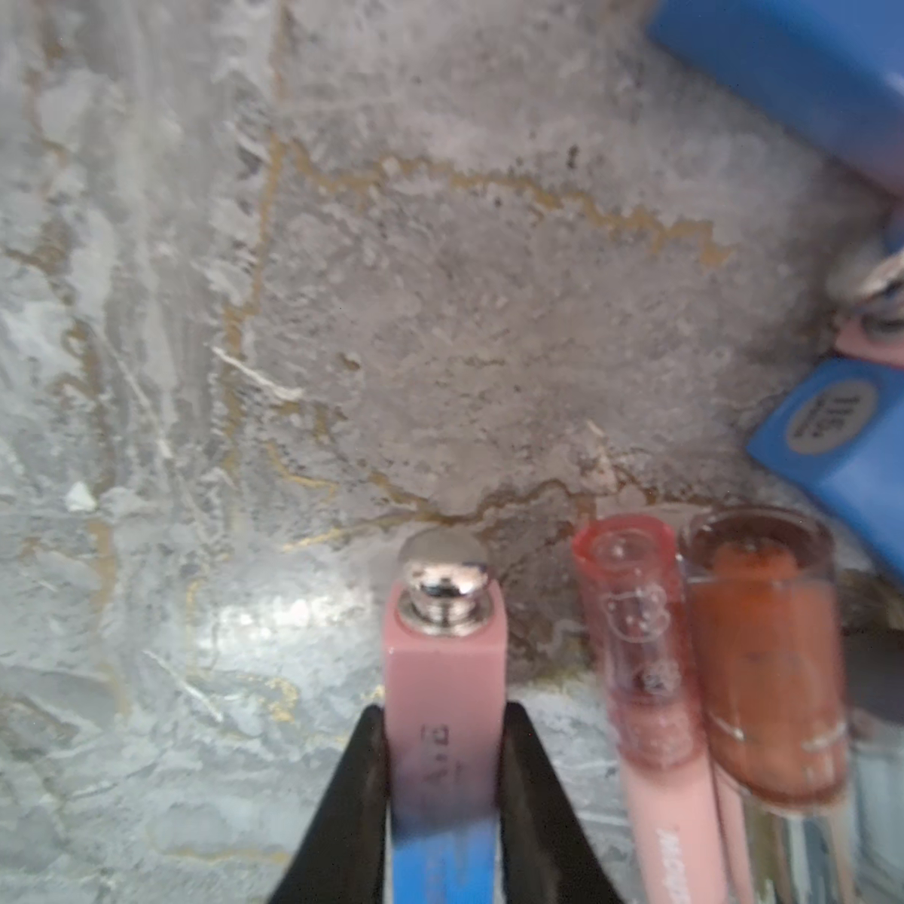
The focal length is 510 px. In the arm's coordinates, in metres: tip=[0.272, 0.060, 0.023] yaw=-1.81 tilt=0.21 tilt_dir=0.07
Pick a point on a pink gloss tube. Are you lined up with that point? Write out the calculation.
Pink gloss tube: at (623, 548)
Where the gripper would land: (449, 734)
Gap right in the picture ≈ 0.030 m
Gap up in the picture ≈ 0.035 m
Picture right, in the arm's axes = (cos(yaw), sin(yaw)) = (cos(-1.81), sin(-1.81)) = (-0.237, -0.972)
Picture up, in the arm's axes = (-sin(yaw), cos(yaw)) = (0.972, -0.237)
Move = gap right × picture right + gap up × picture up = 0.030 × (-0.237, -0.972) + 0.035 × (0.972, -0.237) = (0.027, -0.037) m
Goal = tip + move = (0.272, 0.060) + (0.027, -0.037) = (0.299, 0.023) m
Length of the move = √(0.027² + (-0.037)²) = 0.046 m
Lined up (within 0.02 m)? 0.046 ≥ 0.02, so no
